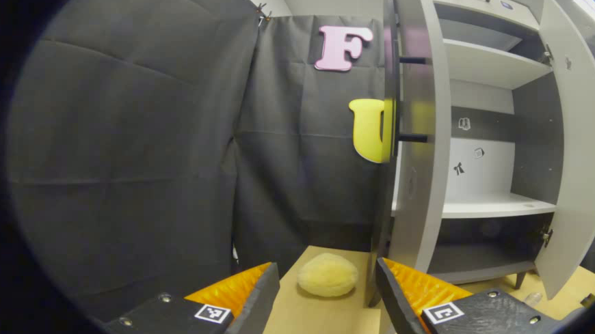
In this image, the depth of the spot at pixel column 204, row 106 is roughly 78.8 cm.
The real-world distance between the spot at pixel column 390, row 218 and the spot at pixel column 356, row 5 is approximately 294.7 cm.
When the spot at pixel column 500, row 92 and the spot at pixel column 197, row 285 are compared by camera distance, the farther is the spot at pixel column 197, row 285.
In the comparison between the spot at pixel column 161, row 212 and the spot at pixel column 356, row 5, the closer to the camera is the spot at pixel column 161, row 212.
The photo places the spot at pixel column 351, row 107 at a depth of 88.5 cm.
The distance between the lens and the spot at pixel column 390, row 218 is 42.3 cm.
